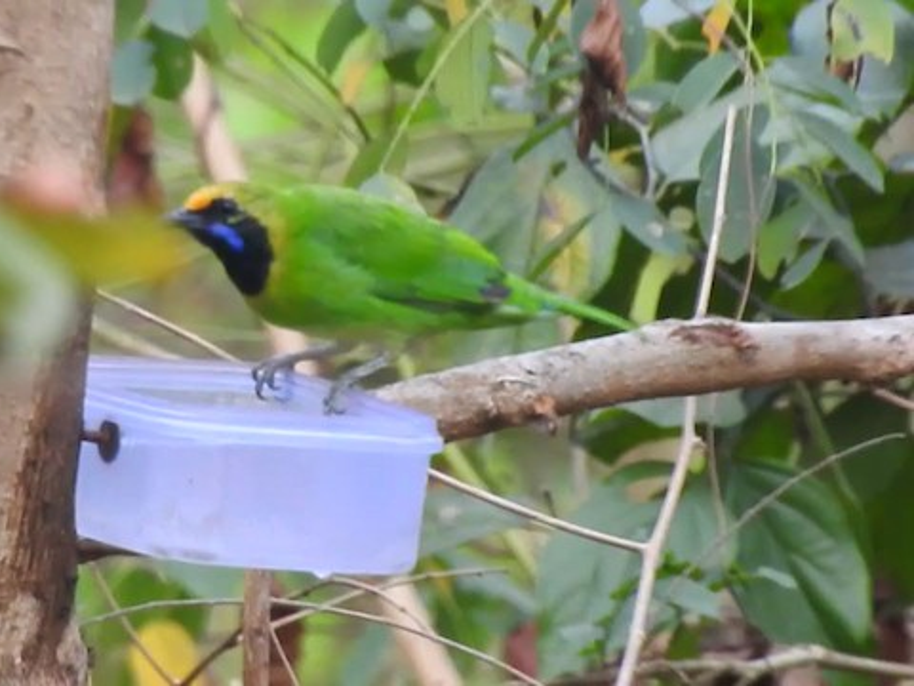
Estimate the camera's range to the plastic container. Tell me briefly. 99.6 cm or so.
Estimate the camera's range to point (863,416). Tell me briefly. 139.0 cm or so.
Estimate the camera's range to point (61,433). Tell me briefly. 83.5 cm or so.
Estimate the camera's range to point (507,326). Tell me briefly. 132.4 cm or so.
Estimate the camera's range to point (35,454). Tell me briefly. 83.5 cm or so.
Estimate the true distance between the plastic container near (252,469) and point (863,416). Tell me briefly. ~49.3 cm
